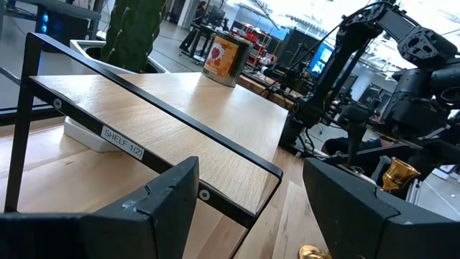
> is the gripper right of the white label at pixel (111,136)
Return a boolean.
True
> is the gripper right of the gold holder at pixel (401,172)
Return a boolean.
False
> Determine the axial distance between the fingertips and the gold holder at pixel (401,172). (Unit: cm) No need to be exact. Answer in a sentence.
The gold holder at pixel (401,172) lies ahead of the gripper tips, along the gripper axis, by 26 cm.
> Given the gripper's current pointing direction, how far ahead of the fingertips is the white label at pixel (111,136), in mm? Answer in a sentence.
The fingertips would draw even with the white label at pixel (111,136) after a forward move of 60 mm.
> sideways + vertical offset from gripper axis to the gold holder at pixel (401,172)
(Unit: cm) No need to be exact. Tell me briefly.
You'd move 29 cm to the right and 15 cm down.
